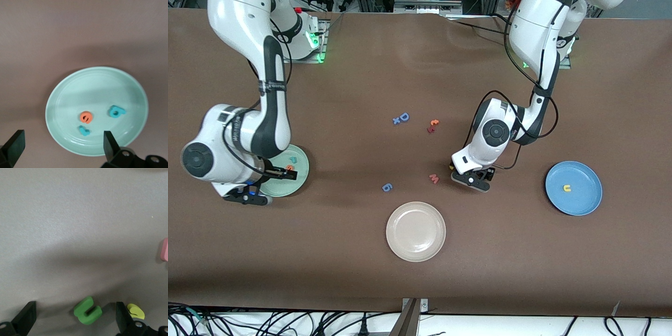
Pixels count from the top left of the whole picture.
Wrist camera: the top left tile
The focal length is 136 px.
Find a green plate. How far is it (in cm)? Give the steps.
Pixel: (66, 95)
Opposite edges: (48, 130), (144, 91)
Span in the image = sqrt((144 - 48)^2 + (130 - 91)^2) = 104 px
Real span: about 19.6 cm
Distance = focal length * real span / span in the image = 136 * 19.6 / 104 = 25.6 cm
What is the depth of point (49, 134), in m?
0.30
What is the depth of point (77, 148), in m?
0.30
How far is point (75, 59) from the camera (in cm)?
25.0
